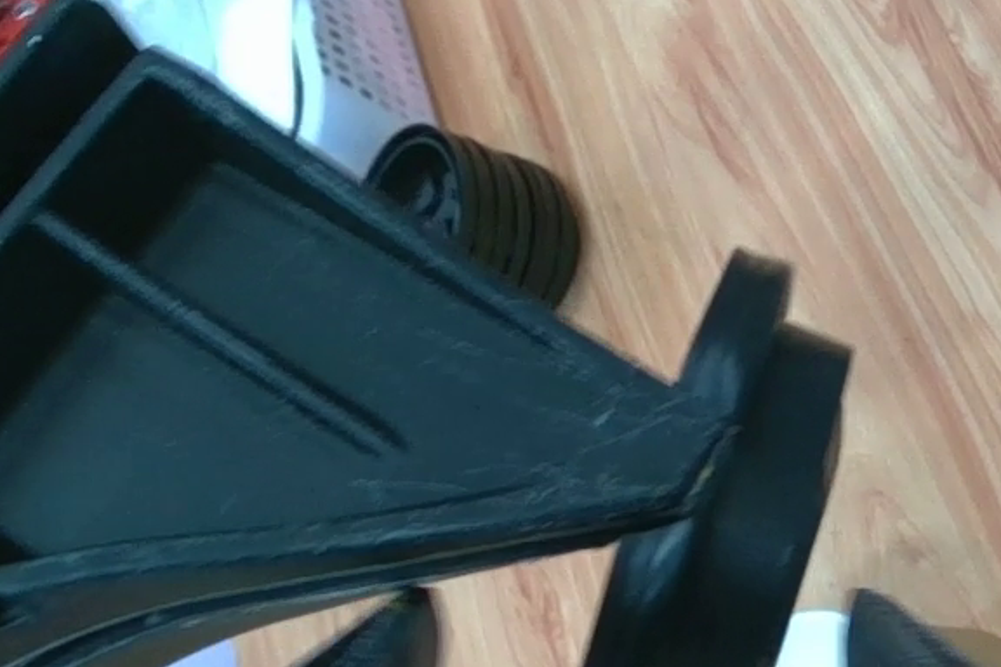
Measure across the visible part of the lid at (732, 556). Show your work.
Physical size ≈ 1.8 cm
Edges: (653, 530), (801, 579)
Size in the image = sqrt((801 - 653)^2 + (579 - 530)^2) = 156 px
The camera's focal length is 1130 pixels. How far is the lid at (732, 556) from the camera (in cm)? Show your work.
Depth = focal length * physical size / size in the image = 1130 * 1.8 / 156 = 13.0 cm
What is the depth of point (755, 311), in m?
0.136
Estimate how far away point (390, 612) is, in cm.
13.3
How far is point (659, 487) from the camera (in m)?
0.125
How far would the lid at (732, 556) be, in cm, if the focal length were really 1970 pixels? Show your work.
Depth = focal length * physical size / size in the image = 1970 * 1.8 / 156 = 22.7 cm
